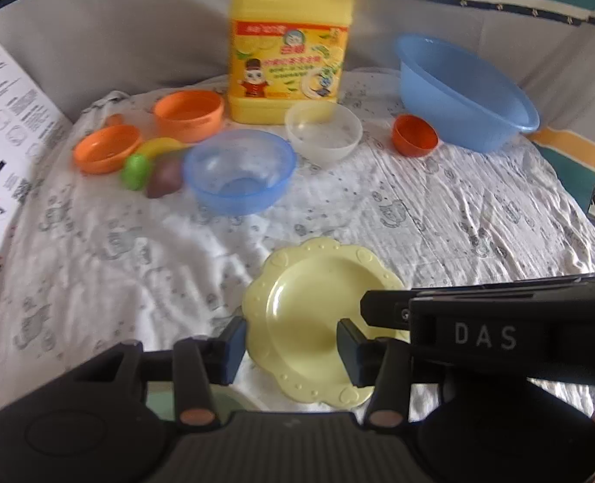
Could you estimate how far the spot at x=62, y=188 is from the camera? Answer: Looks like 30.9 cm.
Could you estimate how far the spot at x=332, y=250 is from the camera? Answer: Looks like 18.0 cm.
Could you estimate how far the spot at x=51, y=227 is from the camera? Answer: Looks like 27.5 cm.
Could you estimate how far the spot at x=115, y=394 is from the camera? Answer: Looks like 6.1 cm.
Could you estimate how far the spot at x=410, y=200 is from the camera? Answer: Looks like 35.3 cm.
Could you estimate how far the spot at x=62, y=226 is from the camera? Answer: Looks like 27.8 cm.
